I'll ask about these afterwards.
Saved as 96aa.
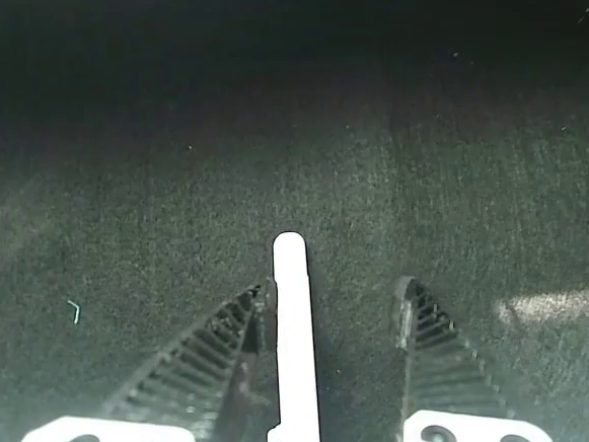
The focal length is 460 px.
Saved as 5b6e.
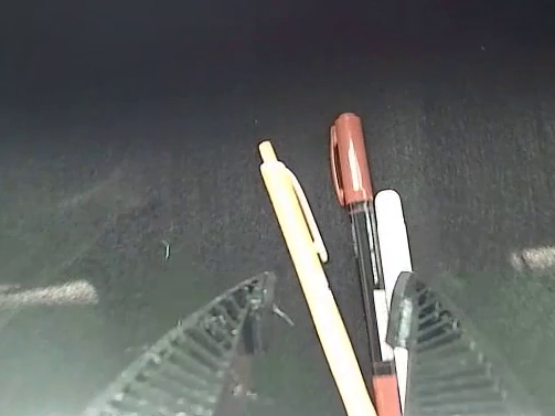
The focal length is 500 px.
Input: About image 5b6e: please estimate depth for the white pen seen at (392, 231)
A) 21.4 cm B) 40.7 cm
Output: A) 21.4 cm
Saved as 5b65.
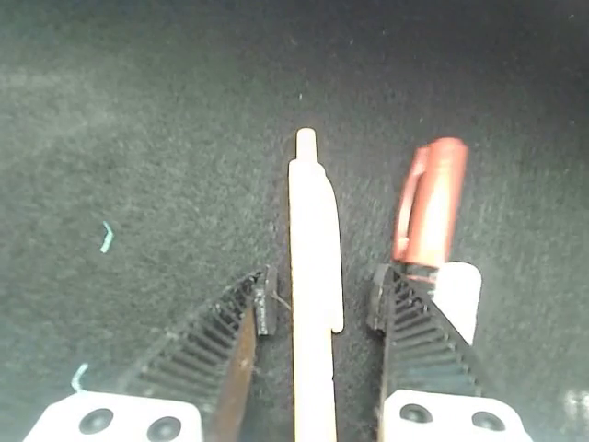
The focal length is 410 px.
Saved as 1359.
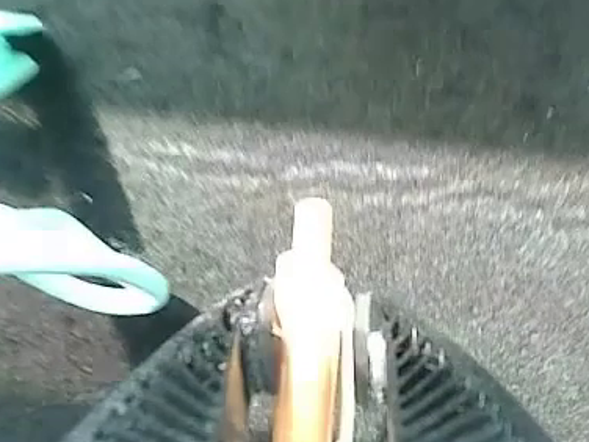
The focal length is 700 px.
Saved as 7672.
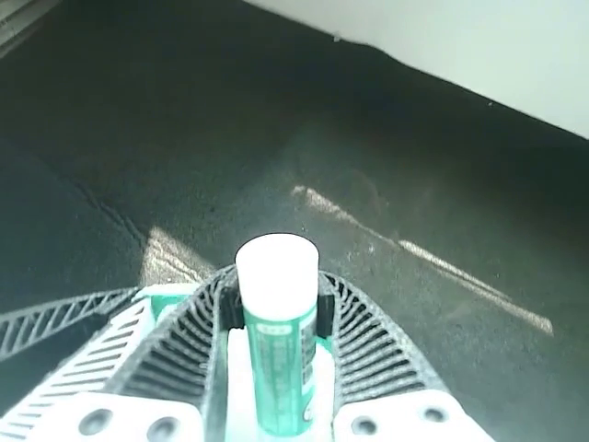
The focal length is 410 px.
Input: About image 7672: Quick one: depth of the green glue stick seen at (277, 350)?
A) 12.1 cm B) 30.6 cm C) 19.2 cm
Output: A) 12.1 cm
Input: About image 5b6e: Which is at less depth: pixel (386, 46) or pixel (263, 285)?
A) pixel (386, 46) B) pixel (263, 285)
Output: B) pixel (263, 285)
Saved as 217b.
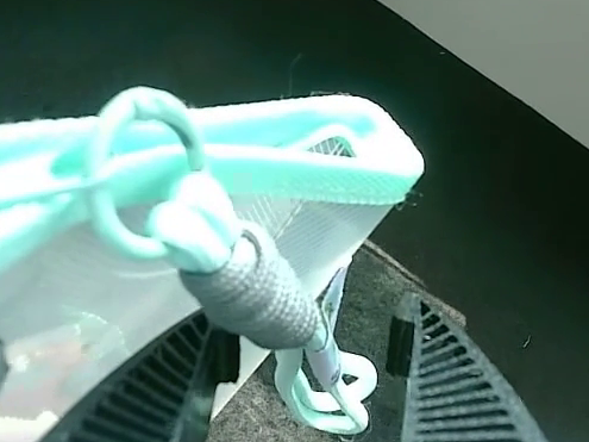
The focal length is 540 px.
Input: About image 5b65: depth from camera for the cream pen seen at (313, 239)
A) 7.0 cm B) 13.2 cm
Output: B) 13.2 cm
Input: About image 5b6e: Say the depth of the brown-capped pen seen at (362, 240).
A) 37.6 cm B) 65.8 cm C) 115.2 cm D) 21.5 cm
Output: D) 21.5 cm
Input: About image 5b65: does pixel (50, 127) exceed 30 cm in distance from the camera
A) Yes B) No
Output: B) No
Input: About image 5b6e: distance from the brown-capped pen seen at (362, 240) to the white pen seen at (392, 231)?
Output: 1.4 cm.
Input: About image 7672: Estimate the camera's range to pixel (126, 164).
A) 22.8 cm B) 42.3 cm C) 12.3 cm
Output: B) 42.3 cm
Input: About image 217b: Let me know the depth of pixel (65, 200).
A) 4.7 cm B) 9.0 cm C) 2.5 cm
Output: B) 9.0 cm
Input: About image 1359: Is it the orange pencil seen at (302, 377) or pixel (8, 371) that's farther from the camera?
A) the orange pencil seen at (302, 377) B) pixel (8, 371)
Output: B) pixel (8, 371)
